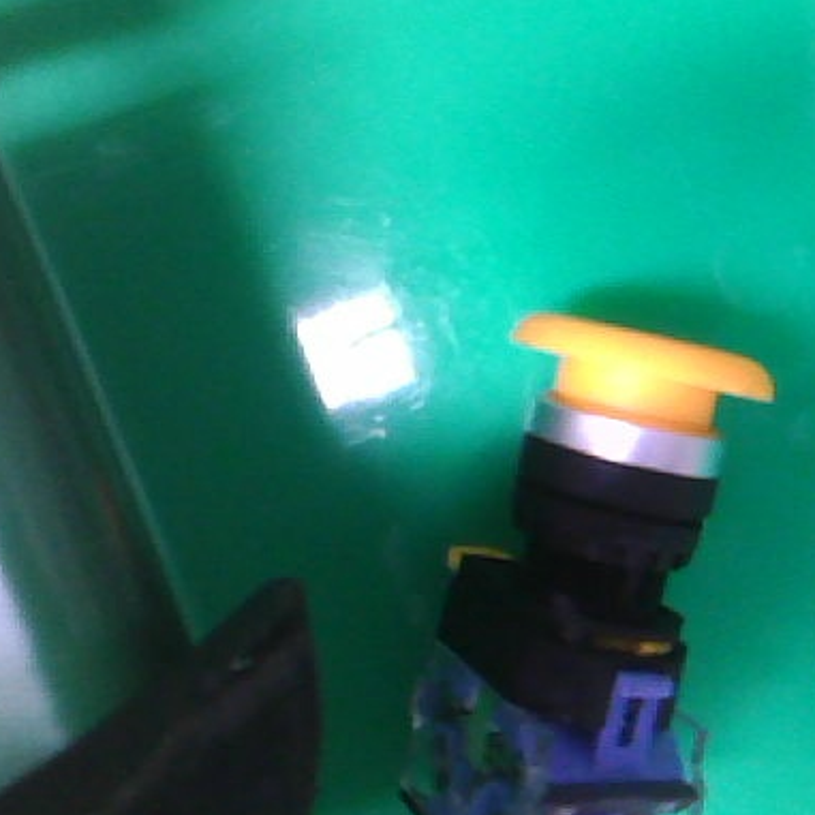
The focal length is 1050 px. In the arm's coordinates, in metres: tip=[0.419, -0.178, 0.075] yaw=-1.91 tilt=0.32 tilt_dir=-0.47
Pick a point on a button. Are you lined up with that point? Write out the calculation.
Button: at (623, 456)
Where the gripper would land: (584, 615)
Error right in the picture: about 0.005 m
Error up in the picture: about 0.019 m
Picture right, in the arm's axes = (cos(yaw), sin(yaw)) = (cos(-1.91), sin(-1.91)) = (-0.333, -0.943)
Picture up, in the arm's axes = (-sin(yaw), cos(yaw)) = (0.943, -0.333)
Move = error right * picture right + error up * picture up = 0.005 * (-0.333, -0.943) + 0.019 * (0.943, -0.333) = (0.016, -0.011) m
Target = tip + move = (0.419, -0.178) + (0.016, -0.011) = (0.435, -0.189) m
Length of the move = sqrt(0.016^2 + (-0.011)^2) = 0.019 m
Lined up (within 0.02 m)? 0.019 < 0.02, so yes
